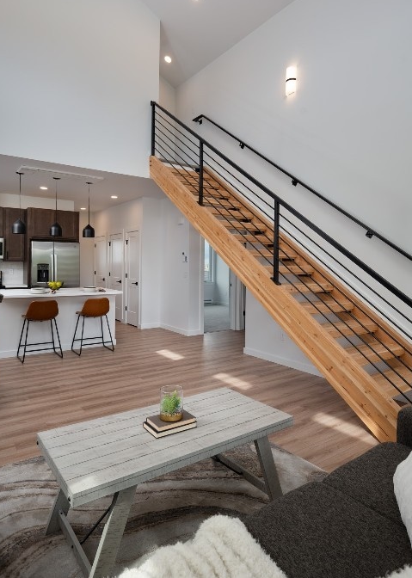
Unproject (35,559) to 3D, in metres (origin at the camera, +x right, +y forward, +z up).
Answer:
(-0.80, 1.80, -1.28)

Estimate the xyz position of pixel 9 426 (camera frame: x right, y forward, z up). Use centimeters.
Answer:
(-167, 324, -117)

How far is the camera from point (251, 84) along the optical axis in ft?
18.7

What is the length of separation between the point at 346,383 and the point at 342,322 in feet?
2.86

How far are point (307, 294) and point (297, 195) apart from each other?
1395 mm

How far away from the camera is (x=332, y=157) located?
14.6ft

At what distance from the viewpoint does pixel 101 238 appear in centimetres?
961

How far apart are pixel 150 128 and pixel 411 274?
14.5 feet

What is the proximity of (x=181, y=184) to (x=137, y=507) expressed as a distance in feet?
13.3

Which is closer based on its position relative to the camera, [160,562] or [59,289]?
[160,562]

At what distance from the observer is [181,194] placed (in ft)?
16.8

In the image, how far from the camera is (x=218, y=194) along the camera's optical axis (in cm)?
578

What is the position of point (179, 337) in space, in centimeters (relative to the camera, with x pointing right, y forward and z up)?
(-50, 705, -91)

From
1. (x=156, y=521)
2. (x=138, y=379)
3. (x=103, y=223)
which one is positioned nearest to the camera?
(x=156, y=521)

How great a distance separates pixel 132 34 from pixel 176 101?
204 cm

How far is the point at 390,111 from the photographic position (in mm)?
3851

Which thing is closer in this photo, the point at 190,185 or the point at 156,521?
the point at 156,521

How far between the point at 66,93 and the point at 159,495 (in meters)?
5.21

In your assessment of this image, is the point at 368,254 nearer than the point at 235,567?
No

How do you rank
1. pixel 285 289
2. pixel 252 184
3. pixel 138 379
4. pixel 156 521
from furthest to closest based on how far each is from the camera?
pixel 252 184, pixel 138 379, pixel 285 289, pixel 156 521

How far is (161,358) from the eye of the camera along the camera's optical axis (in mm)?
5535

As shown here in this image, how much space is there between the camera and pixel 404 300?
269 centimetres

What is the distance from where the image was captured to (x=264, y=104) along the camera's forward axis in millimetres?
5436
